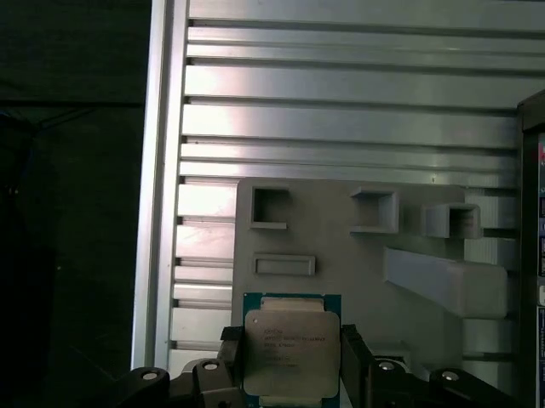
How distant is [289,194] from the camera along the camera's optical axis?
32.3 centimetres

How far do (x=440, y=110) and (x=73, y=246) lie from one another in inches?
48.08

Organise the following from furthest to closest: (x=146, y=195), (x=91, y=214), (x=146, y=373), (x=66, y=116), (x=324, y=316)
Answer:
(x=91, y=214) → (x=66, y=116) → (x=146, y=195) → (x=324, y=316) → (x=146, y=373)

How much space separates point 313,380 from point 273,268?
0.537ft

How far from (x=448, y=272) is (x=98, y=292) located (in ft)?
3.997

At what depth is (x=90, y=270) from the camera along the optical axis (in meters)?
1.163

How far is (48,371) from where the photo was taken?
1.135 meters

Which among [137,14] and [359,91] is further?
[137,14]

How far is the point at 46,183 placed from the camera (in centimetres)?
118.7

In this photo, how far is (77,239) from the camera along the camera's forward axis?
117.4cm

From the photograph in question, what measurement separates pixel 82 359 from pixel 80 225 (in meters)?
0.456

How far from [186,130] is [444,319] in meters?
0.307

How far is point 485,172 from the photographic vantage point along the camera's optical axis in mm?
330

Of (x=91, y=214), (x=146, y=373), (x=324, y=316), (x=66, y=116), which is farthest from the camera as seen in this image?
(x=91, y=214)

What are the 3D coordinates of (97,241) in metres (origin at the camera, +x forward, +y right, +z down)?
(1.172, -0.604, 0.120)

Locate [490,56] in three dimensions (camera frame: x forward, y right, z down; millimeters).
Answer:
(334, 219, -151)

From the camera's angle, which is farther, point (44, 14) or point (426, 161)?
point (44, 14)

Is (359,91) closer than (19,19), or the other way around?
(359,91)

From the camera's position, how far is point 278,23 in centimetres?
33.8

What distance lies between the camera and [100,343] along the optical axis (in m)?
1.141

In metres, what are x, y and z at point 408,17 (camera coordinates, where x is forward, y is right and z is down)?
(0.337, 0.138, -0.192)

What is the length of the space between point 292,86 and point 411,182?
0.150 metres

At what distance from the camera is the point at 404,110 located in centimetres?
33.3
